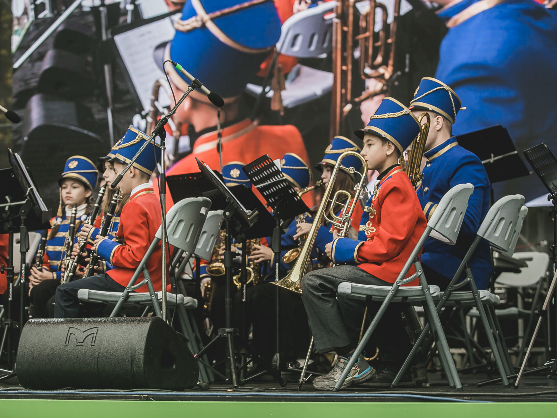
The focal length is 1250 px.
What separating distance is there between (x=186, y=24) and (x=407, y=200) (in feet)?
24.9

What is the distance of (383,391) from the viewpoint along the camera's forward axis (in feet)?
20.0

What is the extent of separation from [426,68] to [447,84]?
280mm

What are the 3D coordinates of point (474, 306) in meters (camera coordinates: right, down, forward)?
(1.39, 0.70, 8.87)

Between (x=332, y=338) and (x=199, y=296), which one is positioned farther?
(x=199, y=296)

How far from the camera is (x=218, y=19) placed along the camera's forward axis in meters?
13.7

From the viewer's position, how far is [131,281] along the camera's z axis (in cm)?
741

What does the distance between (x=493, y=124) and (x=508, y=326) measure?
2.07m

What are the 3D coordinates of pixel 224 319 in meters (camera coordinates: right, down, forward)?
(-0.45, 0.91, 10.29)

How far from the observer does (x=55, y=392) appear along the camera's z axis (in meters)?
5.76

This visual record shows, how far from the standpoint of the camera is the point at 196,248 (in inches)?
325

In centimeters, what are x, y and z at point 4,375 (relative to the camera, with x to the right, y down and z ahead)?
(-180, 110, 823)

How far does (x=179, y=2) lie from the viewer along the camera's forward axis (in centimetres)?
1379

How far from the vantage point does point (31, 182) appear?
8407mm

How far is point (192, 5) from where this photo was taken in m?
13.7

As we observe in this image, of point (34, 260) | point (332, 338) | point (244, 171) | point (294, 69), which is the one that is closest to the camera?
point (332, 338)

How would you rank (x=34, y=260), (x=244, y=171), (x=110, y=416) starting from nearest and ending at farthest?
(x=110, y=416)
(x=244, y=171)
(x=34, y=260)

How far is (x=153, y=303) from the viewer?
744 cm

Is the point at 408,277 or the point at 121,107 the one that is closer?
the point at 408,277

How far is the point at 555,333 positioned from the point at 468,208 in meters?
1.07

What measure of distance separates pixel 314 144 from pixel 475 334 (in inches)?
104

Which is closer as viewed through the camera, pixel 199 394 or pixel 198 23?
pixel 199 394

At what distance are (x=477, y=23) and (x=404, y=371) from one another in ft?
20.7
